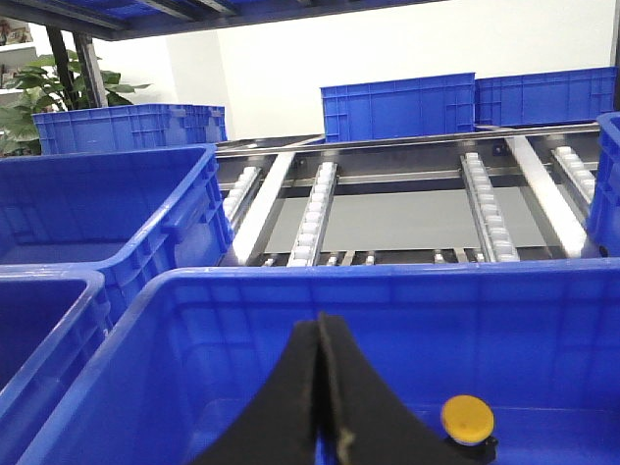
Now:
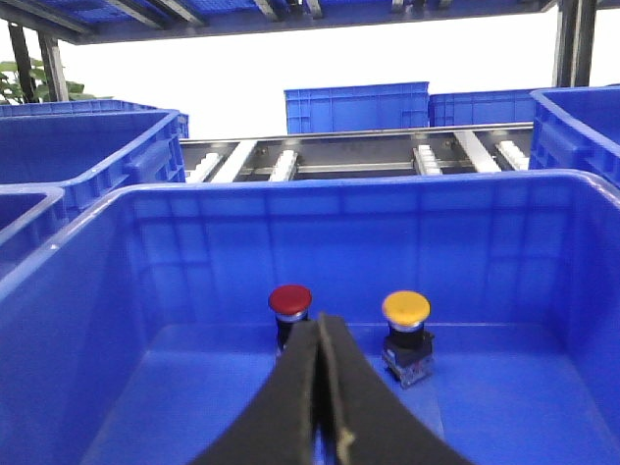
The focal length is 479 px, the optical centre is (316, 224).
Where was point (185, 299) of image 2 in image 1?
[230, 376]
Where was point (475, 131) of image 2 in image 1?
[528, 137]
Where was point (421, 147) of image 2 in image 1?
[469, 155]
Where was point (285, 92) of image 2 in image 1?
[322, 90]
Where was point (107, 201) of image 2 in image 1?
[146, 295]
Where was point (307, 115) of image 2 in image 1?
[345, 112]
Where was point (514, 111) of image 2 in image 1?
[569, 95]
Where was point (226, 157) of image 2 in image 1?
[264, 171]
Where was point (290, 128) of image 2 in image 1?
[328, 127]
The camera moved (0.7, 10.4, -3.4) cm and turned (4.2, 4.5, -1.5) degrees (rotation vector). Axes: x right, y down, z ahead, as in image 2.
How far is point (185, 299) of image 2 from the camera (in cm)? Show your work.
Same point in image 1: (230, 376)
Lens distortion: small
With the camera's turn undone = (230, 376) rotated by (-4.2, -4.5, 1.5) degrees = (183, 416)
Parallax in y = 416 − 299 = 117 px
Pixels from centre = 416 − 224 = 192 px
Depth = (focal length × move down − pixels from centre × move ahead) / parallax = (479 × 10.4 − 192 × (-3.4)) / 117 = (4981.6 − (-652.8)) / 117 = 5634.4 / 117 = 48.2 cm
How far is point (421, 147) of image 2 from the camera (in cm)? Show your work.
Same point in image 1: (469, 155)
Lens distortion: small
With the camera's turn undone = (469, 155) rotated by (-4.2, -4.5, 1.5) degrees = (429, 195)
Parallax in y = 195 − 147 = 48 px
Pixels from centre = 195 − 224 = -29 px
Depth = (focal length × move down − pixels from centre × move ahead) / parallax = (479 × 10.4 − (-29) × (-3.4)) / 48 = (4981.6 − 98.6) / 48 = 4883 / 48 = 101.7 cm
